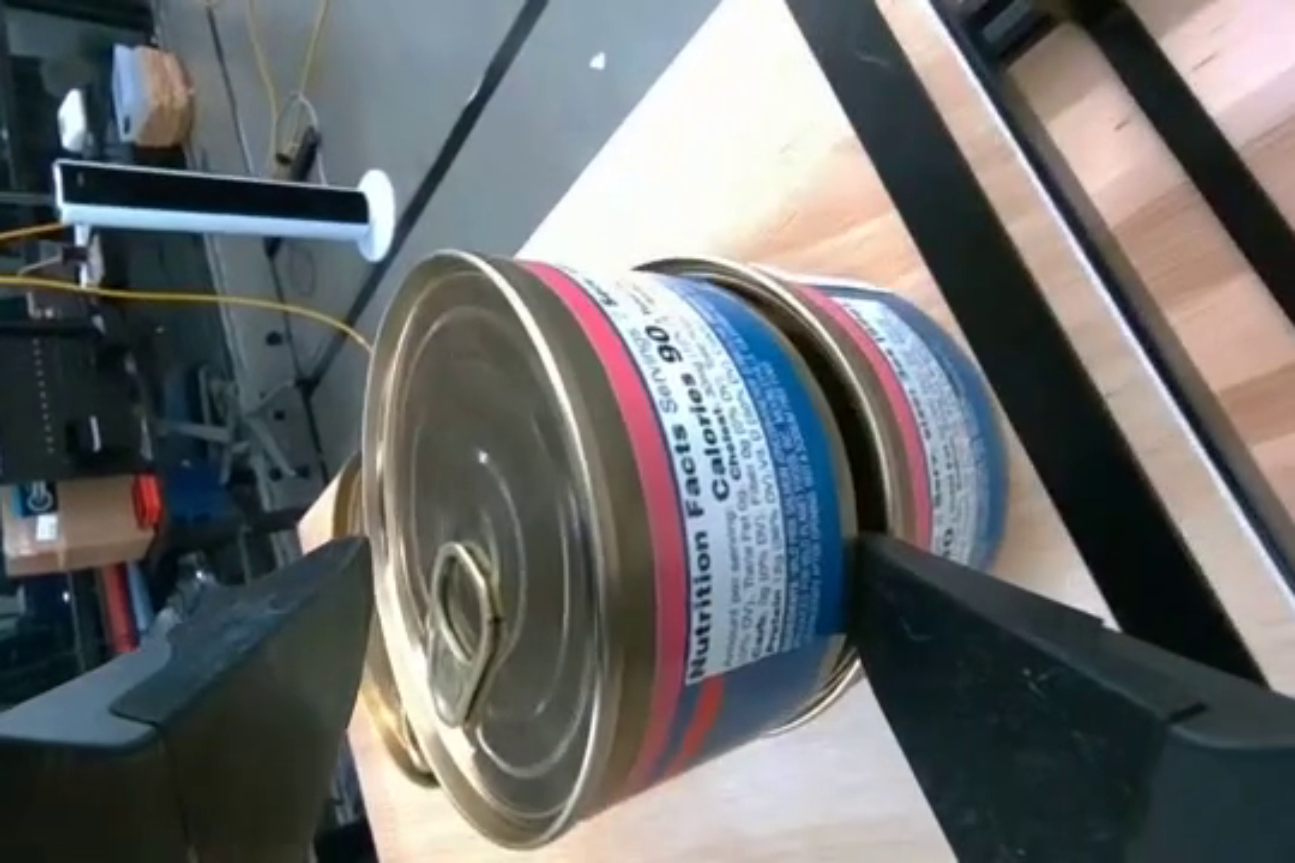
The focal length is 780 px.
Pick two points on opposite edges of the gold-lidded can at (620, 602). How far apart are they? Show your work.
True span ≈ 6.6 cm
Opposite edges: (581, 275), (642, 787)
Apparent span = √((642 − 581)² + (787 − 275)²) = 516 px
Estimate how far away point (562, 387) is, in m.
0.090
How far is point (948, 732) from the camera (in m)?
0.083
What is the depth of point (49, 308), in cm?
213.2
